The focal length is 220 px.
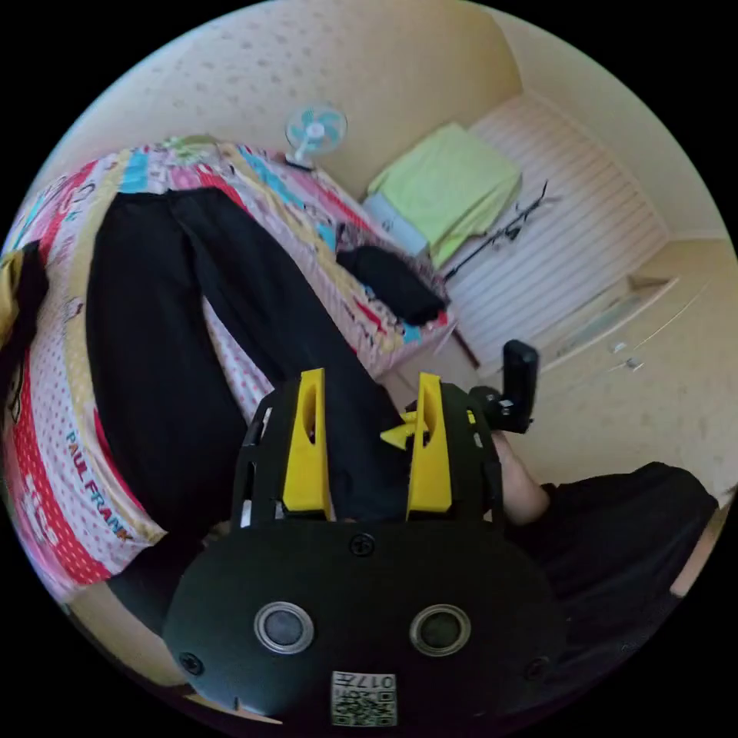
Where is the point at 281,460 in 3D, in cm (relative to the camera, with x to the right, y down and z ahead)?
(-3.3, 3.0, 7.3)

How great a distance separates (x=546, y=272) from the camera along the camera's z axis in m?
1.46

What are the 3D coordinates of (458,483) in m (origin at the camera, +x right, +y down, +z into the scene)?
(0.030, 0.036, 0.067)

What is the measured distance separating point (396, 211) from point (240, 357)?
2.06 m

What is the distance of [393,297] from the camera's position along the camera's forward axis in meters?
0.67

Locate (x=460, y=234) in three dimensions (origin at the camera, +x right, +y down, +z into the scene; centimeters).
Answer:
(77.4, -126.5, 158.7)

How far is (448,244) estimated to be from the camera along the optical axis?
1.68 m

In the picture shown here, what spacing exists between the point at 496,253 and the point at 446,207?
61.7cm

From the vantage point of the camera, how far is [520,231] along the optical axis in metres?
1.42

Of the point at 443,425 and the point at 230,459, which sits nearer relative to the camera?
the point at 443,425

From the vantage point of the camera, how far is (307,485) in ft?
0.21

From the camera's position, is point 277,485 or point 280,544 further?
point 277,485

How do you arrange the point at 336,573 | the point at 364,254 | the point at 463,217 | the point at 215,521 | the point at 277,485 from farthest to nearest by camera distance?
the point at 463,217, the point at 364,254, the point at 215,521, the point at 277,485, the point at 336,573

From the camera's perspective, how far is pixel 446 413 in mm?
92

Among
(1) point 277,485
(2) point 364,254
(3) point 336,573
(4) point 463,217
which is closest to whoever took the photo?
(3) point 336,573

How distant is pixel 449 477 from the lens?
2.71 inches

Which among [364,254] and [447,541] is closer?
[447,541]

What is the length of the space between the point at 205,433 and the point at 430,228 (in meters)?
2.07

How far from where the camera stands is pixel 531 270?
152.6 centimetres

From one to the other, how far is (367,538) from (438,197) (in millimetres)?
2216

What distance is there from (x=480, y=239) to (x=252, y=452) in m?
2.26

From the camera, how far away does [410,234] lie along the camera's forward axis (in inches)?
66.84
